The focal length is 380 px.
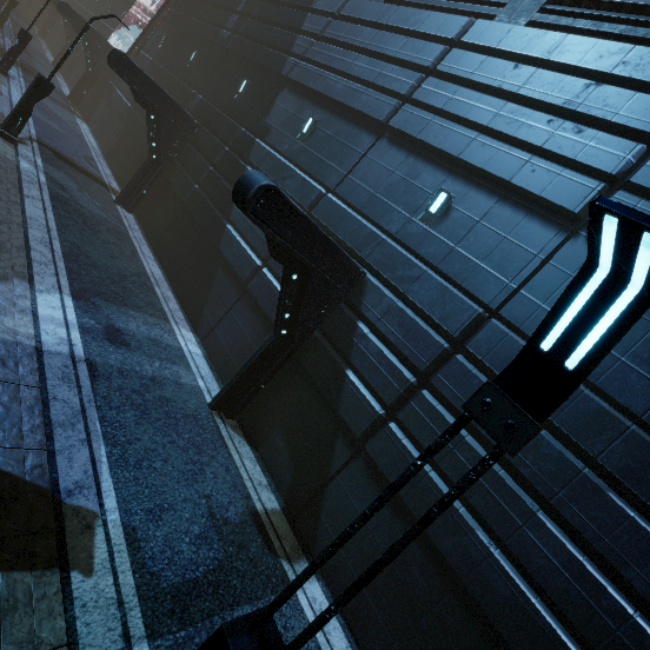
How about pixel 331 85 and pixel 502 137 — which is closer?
pixel 502 137

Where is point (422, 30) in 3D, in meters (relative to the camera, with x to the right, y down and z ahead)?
(2.84, -8.57, 10.77)

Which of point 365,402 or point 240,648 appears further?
point 365,402

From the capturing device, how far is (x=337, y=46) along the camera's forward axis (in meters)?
13.2

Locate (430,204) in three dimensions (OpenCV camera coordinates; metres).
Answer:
(2.50, -2.85, 8.75)

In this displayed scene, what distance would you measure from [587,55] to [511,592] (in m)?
10.3

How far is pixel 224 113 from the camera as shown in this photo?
51.7ft

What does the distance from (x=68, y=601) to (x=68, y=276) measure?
24.7 ft

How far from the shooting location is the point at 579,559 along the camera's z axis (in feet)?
17.0

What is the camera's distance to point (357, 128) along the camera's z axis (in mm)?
11176

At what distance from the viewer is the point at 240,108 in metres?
15.4

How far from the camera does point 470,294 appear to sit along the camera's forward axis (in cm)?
779

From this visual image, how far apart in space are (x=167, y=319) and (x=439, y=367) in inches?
319

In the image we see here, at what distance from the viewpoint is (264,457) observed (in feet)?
29.7

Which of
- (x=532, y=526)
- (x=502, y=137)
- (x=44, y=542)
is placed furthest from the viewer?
(x=502, y=137)

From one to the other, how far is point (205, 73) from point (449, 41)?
13.2 meters

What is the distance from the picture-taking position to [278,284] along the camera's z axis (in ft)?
34.7

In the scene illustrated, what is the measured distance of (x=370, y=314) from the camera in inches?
334

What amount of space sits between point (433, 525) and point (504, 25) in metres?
11.6

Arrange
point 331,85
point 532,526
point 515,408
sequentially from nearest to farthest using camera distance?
point 515,408 < point 532,526 < point 331,85

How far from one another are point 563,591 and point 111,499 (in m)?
6.59

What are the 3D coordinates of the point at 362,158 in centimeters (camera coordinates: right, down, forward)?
(109, -478, 1074)

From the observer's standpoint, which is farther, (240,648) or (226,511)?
(226,511)
